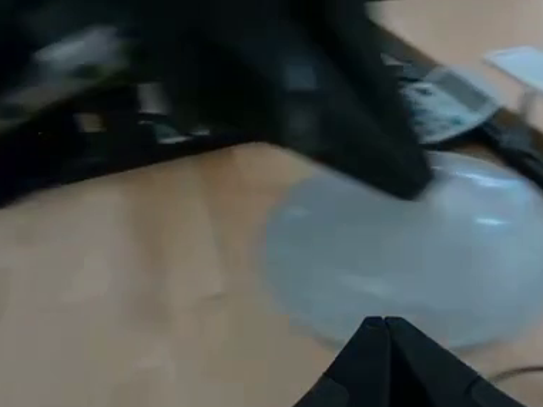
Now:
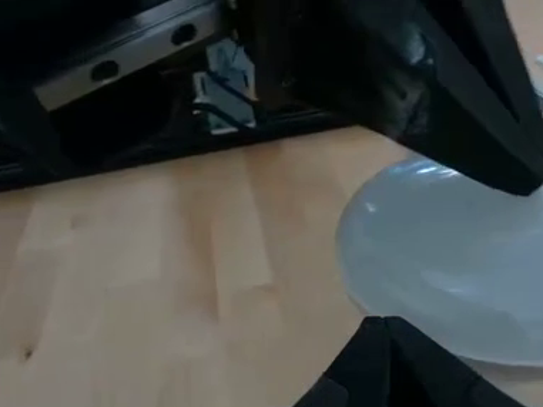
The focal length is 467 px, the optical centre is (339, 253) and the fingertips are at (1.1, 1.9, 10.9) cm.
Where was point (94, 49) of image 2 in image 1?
[1, 93]
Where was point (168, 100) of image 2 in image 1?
[78, 133]
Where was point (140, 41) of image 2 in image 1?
[43, 85]
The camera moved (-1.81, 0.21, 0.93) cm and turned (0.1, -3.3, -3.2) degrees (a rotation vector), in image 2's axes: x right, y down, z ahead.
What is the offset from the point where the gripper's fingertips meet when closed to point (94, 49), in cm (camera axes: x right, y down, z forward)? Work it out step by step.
Match in image 1: (1, 93)
Lens distortion: small
With the camera's turn undone = (1, 93) rotated by (-0.1, 3.3, 3.2) degrees = (49, 83)
Disparity in x = 49 − 94 = -45 px
Pixels from centre = 49 − 339 = -290 px
Depth = (focal length × move right − pixels from centre × move ahead) / disparity = (467 × (-1.81) − (-290) × 0.93) / (-45) = (-845.27 − (-269.7)) / (-45) = -575.57 / (-45) = 12.8 cm
Right of the camera = (x − centre x) × depth / focal length = (94 − 339) × 12.8 / 467 = -6.7 cm
Down from the camera = (y − centre y) × depth / focal length = (49 − 253) × 12.8 / 467 = -5.6 cm
Offset = (right, down, depth) − fingertips = (-6.7, -5.6, 12.8) − (1.1, 1.9, 10.9) = (-7.8, -7.5, 1.9) cm
Between the fingers? no
